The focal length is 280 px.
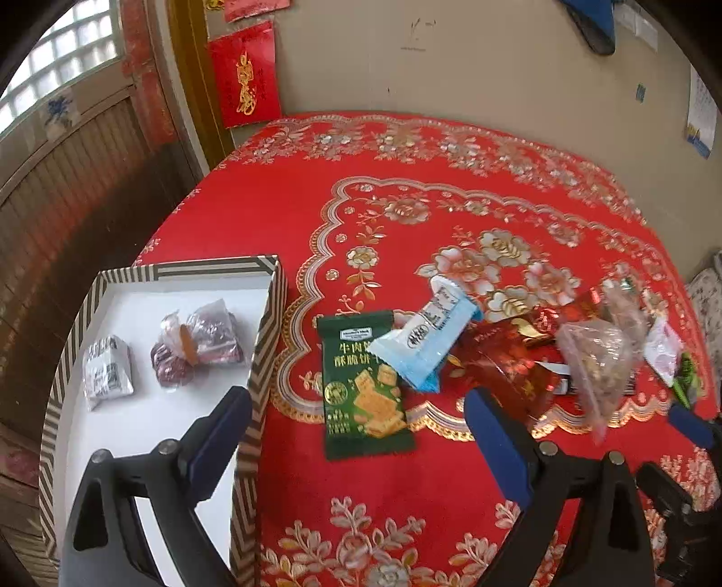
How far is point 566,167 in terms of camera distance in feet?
1.20

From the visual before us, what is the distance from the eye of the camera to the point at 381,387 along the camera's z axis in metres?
0.16

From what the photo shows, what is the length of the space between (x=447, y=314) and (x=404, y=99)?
0.53 m

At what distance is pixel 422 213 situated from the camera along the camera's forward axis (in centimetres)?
26.7

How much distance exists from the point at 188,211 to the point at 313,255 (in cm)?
20.6

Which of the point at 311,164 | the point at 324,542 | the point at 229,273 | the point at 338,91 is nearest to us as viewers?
the point at 324,542

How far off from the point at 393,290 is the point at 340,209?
116 mm

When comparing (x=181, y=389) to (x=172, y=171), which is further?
(x=172, y=171)

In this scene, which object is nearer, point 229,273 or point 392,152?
point 229,273

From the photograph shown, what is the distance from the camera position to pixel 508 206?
0.916ft

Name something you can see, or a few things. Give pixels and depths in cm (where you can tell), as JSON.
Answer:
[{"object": "dark green cracker packet", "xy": [363, 388], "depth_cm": 16.1}, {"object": "pale blue wrapper", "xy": [426, 347], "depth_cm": 15.6}, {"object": "silver foil packet", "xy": [108, 372]}, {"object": "striped shallow cardboard box", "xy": [266, 343], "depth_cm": 16.3}]

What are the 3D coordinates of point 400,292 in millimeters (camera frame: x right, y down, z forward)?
(34, -15, 212)

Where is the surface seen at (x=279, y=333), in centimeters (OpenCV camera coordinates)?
(-5.4, 1.6, 18.8)

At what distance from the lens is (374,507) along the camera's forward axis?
131 millimetres

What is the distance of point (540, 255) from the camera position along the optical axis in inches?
9.25

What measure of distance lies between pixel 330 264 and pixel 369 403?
0.12 metres

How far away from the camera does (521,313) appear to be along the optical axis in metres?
0.20

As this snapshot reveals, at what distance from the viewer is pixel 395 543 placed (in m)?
0.12
